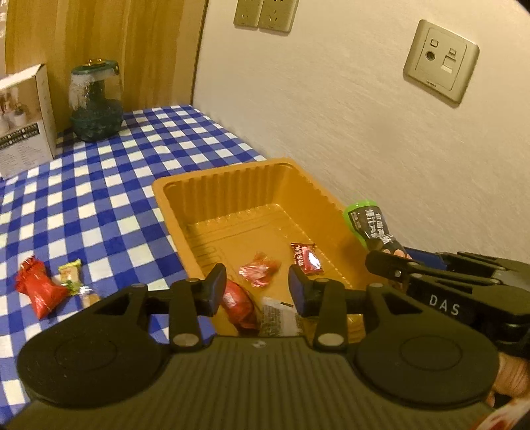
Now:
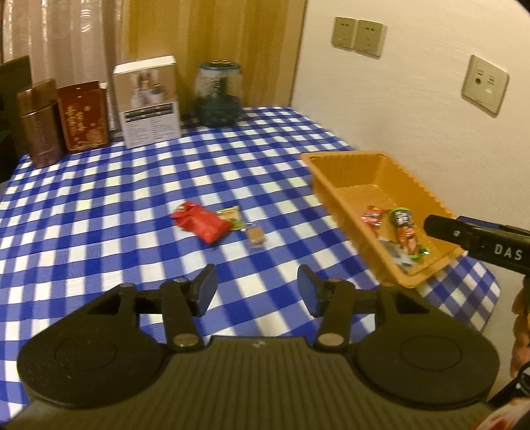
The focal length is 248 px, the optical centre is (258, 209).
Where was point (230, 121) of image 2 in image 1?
[109, 131]
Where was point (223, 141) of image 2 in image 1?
[94, 160]
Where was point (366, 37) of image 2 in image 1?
[274, 9]
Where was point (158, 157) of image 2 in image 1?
[25, 190]
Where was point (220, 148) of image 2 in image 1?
[87, 171]
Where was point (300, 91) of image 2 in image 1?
[201, 84]
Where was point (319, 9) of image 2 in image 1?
out of view
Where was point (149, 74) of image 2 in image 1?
[9, 94]
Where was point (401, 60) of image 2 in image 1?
[318, 34]
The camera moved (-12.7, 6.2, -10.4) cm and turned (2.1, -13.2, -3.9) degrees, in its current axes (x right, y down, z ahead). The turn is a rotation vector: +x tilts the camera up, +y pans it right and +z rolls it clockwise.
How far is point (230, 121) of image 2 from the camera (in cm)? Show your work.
Same point in image 1: (109, 131)
Lens distortion: too large to triangulate
Depth: about 60.8 cm
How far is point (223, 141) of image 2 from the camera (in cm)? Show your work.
Same point in image 1: (94, 160)
Lens distortion: too large to triangulate
Depth: about 55.3 cm
